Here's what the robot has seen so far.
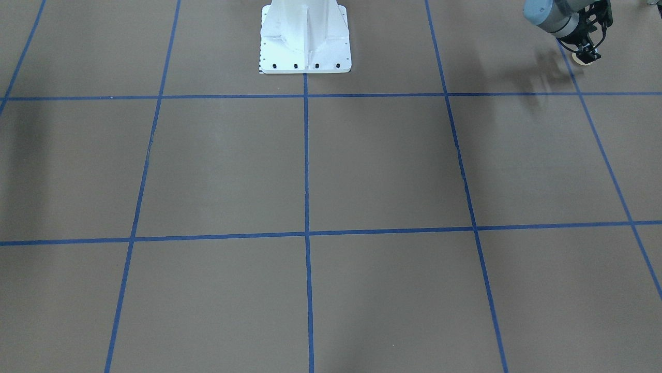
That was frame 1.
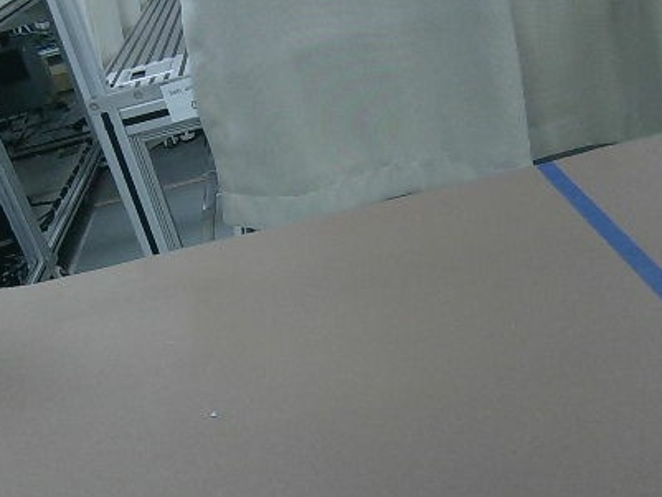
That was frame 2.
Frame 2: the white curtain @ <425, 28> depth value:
0.96m.
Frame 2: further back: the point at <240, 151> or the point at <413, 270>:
The point at <240, 151>.
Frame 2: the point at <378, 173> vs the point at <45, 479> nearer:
The point at <45, 479>.
